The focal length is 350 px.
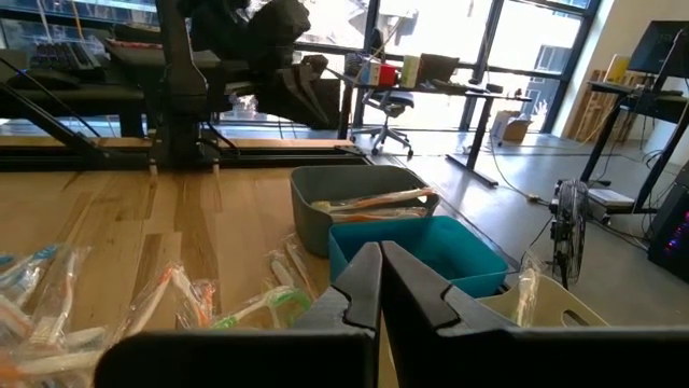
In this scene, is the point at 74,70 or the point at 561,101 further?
the point at 561,101

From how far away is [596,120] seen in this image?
4593 millimetres

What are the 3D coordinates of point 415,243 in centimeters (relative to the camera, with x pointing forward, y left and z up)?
(48.0, -8.7, -6.7)

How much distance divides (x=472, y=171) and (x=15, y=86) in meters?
3.161

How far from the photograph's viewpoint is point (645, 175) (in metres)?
3.524

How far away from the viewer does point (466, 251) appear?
45.1 cm

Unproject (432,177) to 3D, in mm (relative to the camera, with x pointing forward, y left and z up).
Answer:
(3080, -707, 148)

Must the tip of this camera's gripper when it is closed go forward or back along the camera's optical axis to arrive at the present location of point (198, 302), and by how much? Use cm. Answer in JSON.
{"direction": "forward", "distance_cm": 22.0}

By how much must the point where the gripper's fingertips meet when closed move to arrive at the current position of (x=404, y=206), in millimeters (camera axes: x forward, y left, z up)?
(411, -67, 0)

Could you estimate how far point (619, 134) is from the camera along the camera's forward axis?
406.6 centimetres

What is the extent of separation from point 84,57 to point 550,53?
4.876m

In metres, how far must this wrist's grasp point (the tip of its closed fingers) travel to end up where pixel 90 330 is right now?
0.328

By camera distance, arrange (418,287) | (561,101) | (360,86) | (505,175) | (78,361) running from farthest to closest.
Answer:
(561,101), (505,175), (360,86), (78,361), (418,287)

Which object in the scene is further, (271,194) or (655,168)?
(655,168)

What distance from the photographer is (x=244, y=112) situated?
11.504 ft

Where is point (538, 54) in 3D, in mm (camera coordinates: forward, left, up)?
(4291, -2312, 1727)

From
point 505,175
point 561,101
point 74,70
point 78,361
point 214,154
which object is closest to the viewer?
point 78,361

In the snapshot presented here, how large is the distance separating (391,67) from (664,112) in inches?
73.63

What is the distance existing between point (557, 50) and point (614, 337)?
5336 millimetres

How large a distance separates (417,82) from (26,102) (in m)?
2.243

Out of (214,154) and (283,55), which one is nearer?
(283,55)

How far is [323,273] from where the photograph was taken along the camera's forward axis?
440 mm

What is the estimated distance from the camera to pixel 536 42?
4.212 meters

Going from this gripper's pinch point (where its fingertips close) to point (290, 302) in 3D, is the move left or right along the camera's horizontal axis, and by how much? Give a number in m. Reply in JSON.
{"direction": "left", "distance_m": 0.076}

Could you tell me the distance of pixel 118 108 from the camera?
0.853 metres

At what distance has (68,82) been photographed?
79.4 cm

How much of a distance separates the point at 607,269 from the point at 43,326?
2.595 meters
